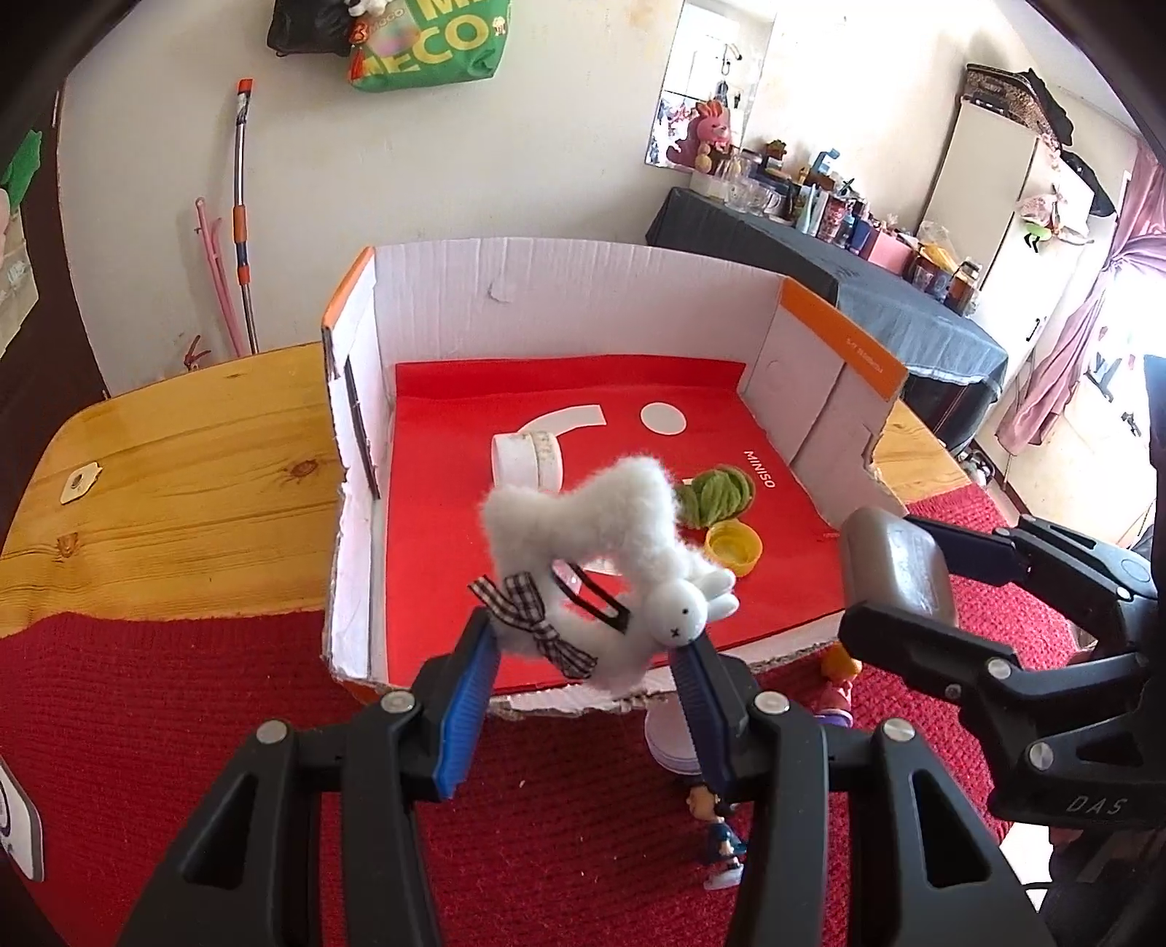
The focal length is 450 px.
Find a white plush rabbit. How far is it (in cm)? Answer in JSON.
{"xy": [621, 517], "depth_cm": 9.5}
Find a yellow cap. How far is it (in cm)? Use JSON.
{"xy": [734, 547], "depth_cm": 22.9}
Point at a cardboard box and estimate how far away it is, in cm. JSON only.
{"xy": [820, 386], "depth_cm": 26.0}
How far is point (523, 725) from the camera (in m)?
0.16
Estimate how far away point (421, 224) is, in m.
0.94
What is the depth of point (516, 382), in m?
0.29
